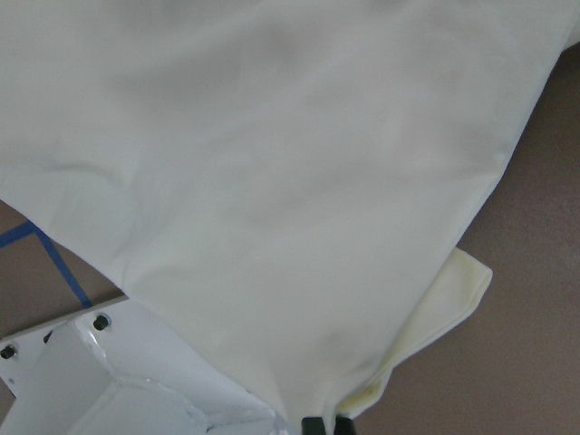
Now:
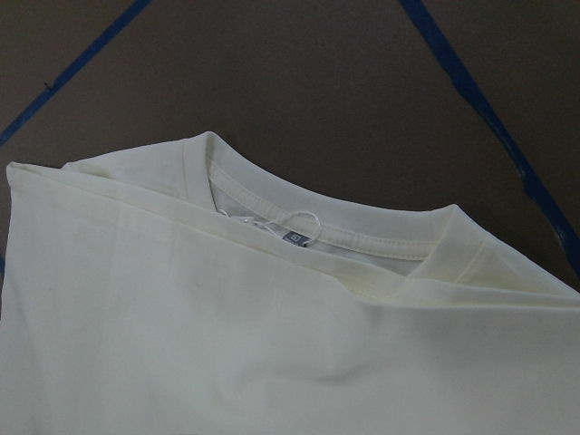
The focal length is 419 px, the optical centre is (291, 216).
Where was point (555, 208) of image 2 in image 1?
out of view
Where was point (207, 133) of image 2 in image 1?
out of view
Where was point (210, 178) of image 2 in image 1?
out of view
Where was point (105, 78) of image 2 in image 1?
out of view
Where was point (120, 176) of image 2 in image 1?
out of view
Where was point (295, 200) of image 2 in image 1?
out of view
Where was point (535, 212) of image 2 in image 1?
out of view
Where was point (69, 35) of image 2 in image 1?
out of view
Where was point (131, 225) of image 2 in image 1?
out of view
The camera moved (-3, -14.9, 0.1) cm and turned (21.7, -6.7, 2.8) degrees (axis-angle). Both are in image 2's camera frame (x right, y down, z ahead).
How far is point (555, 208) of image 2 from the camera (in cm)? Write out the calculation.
In image 1: out of view, so can't triangulate
Depth ≈ 22.1 cm
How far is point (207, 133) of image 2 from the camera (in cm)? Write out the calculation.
In image 1: out of view, so can't triangulate
Depth ≈ 29.2 cm
